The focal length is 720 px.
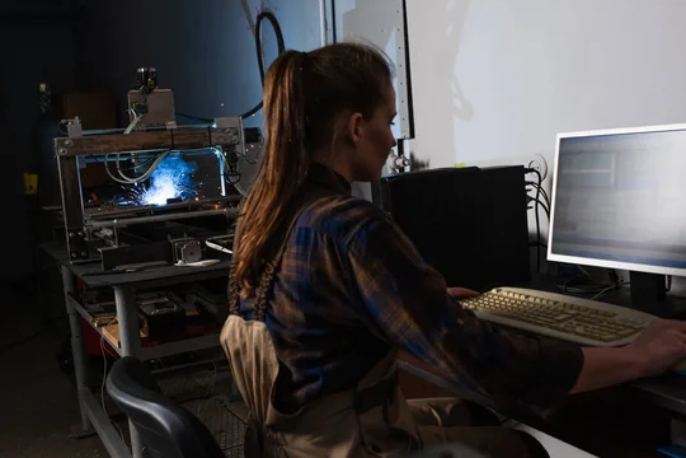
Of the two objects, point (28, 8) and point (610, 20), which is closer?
point (610, 20)

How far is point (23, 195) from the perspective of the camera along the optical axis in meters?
6.33

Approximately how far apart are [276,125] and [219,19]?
307cm

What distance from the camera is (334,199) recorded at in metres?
1.08

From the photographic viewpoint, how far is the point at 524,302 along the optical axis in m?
1.55

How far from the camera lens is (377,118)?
1183mm

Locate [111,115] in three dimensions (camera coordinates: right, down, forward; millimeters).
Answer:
(-1848, -906, 5702)

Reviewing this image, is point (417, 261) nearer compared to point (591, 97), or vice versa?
point (417, 261)

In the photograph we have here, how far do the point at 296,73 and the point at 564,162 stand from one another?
2.73 feet

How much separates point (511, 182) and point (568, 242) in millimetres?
254

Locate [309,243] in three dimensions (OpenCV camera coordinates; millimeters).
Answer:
(-50, 21, 1055)

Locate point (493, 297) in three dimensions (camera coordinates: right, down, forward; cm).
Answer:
(34, 15, 162)

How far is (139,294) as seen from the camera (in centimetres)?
270

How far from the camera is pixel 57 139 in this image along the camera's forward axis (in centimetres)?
240

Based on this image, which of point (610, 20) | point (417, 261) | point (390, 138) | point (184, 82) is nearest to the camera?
point (417, 261)

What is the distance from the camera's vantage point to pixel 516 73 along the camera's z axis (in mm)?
2049

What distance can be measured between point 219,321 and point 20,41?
4.89m

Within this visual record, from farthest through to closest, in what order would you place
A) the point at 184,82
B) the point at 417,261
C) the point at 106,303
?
the point at 184,82 → the point at 106,303 → the point at 417,261

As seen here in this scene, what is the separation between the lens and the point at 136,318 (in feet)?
7.38

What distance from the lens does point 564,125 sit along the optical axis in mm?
1921

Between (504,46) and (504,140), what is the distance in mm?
270

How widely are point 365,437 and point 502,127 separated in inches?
50.0

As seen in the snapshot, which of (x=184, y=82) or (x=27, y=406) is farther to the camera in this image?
(x=184, y=82)
